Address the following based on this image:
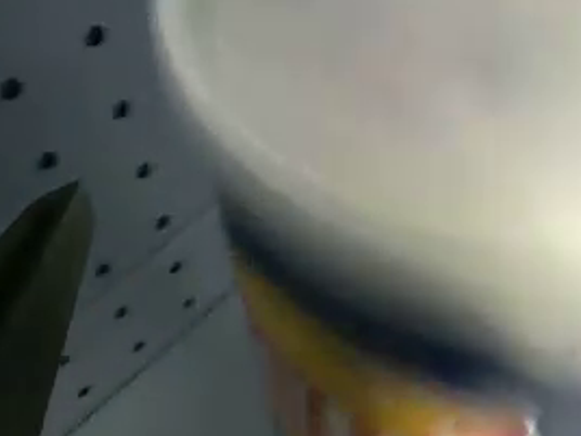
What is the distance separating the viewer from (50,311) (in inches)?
4.12

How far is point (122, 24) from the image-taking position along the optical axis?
0.669 feet

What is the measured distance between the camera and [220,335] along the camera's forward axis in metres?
0.28

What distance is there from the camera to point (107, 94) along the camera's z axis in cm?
21.2

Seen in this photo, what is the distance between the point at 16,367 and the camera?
0.09 m

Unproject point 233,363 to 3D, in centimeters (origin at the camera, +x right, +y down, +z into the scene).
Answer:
(-2.2, 5.7, 27.4)

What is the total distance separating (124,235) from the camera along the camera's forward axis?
0.794ft

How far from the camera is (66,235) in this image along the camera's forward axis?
0.367 feet

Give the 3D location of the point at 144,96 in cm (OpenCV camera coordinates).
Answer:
(-4.5, -3.7, 22.3)

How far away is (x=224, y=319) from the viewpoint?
0.29 meters

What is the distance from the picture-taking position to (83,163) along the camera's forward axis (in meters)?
0.22
